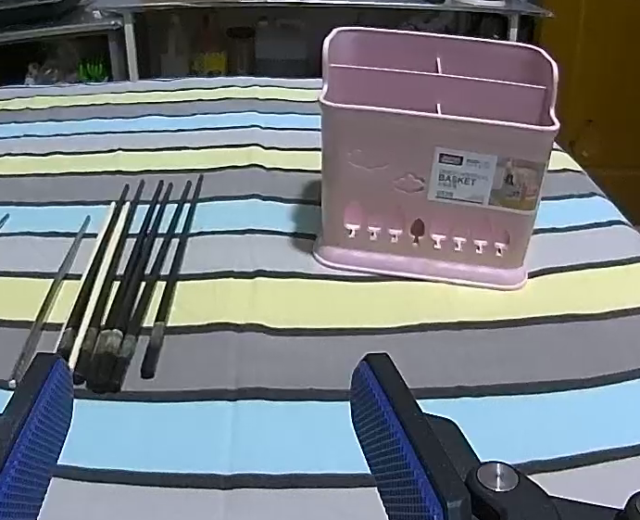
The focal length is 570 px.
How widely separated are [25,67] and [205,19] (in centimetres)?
54.9

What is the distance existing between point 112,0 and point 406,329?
1.341 meters

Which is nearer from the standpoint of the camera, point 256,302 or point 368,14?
point 256,302

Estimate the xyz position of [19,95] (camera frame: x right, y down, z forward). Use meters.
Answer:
(-0.408, -0.228, 0.683)

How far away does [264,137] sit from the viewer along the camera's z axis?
55.3 cm

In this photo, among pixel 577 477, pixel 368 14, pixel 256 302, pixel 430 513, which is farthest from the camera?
pixel 368 14

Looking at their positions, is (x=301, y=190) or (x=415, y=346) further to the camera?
(x=301, y=190)

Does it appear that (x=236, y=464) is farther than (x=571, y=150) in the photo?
No

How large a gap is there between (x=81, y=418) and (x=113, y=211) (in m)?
0.209

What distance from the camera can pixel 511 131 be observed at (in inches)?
12.22

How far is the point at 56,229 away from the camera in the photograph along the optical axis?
15.70 inches

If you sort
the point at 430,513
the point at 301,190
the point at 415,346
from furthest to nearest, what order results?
1. the point at 301,190
2. the point at 415,346
3. the point at 430,513

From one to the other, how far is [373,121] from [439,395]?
15.6 centimetres

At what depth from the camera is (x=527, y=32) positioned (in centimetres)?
148.1

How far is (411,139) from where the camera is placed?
0.325 m

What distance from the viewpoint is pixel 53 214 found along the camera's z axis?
1.365 ft

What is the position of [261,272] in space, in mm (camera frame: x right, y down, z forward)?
(-37, 8, 364)

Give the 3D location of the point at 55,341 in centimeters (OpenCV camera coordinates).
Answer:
(-14.9, 4.9, 29.8)

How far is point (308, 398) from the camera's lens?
277 millimetres

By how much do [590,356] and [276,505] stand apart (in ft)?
0.654

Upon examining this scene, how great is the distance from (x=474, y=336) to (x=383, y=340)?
5.5cm

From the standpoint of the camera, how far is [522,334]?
1.056ft

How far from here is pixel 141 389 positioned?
0.899 ft
